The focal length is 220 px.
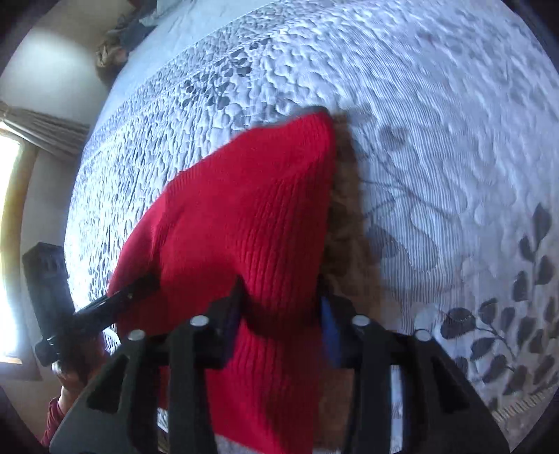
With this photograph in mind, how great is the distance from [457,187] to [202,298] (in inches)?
7.55

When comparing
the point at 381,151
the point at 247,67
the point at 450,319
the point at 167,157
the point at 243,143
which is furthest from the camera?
the point at 167,157

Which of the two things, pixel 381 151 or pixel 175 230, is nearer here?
pixel 381 151

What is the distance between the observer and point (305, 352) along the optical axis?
103mm

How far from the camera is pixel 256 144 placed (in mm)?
166

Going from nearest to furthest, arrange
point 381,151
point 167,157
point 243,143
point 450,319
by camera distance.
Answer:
1. point 450,319
2. point 381,151
3. point 243,143
4. point 167,157

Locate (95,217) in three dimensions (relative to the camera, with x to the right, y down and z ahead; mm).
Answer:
(-466, -30, 395)

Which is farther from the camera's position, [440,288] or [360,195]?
[360,195]

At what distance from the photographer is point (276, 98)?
0.664ft

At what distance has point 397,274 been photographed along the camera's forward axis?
12.0 centimetres

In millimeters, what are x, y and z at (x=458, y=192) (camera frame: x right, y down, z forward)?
(118, -24, 104)

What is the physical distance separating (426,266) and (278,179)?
0.355 ft

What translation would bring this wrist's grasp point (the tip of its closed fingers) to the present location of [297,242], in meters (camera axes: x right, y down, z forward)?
(0.008, -0.030, -0.018)

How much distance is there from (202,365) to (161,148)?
34.1 centimetres

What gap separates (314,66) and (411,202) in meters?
0.177

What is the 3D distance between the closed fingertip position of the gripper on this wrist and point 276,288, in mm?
25

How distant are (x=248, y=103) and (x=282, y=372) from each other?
0.857ft

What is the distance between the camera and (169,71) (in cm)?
36.3

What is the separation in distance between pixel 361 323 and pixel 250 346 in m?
0.063

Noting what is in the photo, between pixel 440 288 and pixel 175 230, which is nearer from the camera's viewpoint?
pixel 440 288

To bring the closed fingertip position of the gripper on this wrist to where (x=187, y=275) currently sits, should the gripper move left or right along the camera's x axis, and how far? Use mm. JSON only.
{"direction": "left", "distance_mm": 72}

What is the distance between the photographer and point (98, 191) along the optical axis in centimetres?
41.1

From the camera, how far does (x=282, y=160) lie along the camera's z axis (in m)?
0.146

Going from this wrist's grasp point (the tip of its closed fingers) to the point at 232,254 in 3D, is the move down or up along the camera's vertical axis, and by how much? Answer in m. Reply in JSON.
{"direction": "up", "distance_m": 0.022}

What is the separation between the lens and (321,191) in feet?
0.406

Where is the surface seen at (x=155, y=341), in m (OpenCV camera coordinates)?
(-0.050, 0.045, 0.067)

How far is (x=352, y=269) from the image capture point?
13.5cm
